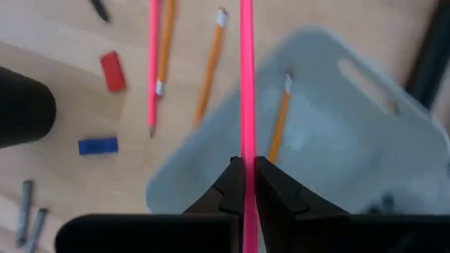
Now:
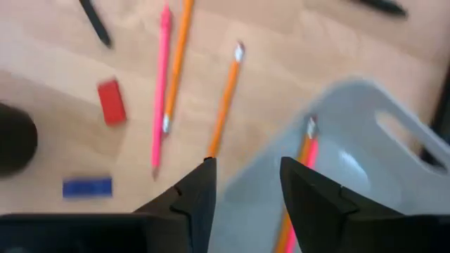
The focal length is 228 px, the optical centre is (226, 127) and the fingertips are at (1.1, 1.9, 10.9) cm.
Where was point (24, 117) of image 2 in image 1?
[46, 91]
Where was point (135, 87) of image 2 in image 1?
[131, 58]
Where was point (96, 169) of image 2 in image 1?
[104, 130]
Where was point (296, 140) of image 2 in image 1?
[274, 95]
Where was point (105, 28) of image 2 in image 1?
[103, 4]
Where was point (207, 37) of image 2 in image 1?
[192, 5]
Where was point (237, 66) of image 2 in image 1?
[220, 31]
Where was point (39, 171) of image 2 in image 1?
[58, 134]
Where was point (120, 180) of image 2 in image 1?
[123, 137]
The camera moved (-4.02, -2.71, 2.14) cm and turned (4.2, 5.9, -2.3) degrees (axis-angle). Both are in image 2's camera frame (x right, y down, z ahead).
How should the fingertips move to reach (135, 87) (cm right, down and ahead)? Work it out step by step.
Same point in image 1: (131, 58)
Lens distortion: small
Corrected for the turn = (131, 58) rotated by (-4.2, -5.9, 2.3) degrees = (107, 69)
Shift in x = 107 - 135 = -28 px
Pixels from centre = 107 - 226 = -119 px
Depth = (focal length * move right - pixels from centre * move ahead) / shift = (228 * (-4.02) - (-119) * 2.14) / (-28) = (-916.56 - (-254.66)) / (-28) = -661.9 / (-28) = 23.6 cm
Right of the camera = (x - centre x) * depth / focal length = (135 - 226) * 23.6 / 228 = -9.4 cm
Down from the camera = (y - centre y) * depth / focal length = (87 - 127) * 23.6 / 228 = -4.1 cm
Offset = (right, down, depth) - fingertips = (-9.4, -4.1, 23.6) - (1.1, 1.9, 10.9) = (-10.5, -6.0, 12.7) cm
Between the fingers? no
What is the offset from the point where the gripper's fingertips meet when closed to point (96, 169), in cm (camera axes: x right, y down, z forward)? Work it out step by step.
Same point in image 1: (104, 130)
Lens distortion: small
Corrected for the turn = (104, 130) rotated by (-4.2, -5.9, 2.3) degrees = (71, 142)
Shift in y = 142 - 169 = -27 px
Pixels from centre = 142 - 127 = 15 px
Depth = (focal length * move down - pixels from centre * move ahead) / shift = (228 * (-2.71) - 15 * 2.14) / (-27) = (-617.88 - 32.1) / (-27) = -649.98 / (-27) = 24.1 cm
Right of the camera = (x - centre x) * depth / focal length = (96 - 226) * 24.1 / 228 = -13.7 cm
Down from the camera = (y - centre y) * depth / focal length = (169 - 127) * 24.1 / 228 = 4.4 cm
Offset = (right, down, depth) - fingertips = (-13.7, 4.4, 24.1) - (1.1, 1.9, 10.9) = (-14.8, 2.5, 13.2) cm
Between the fingers? no
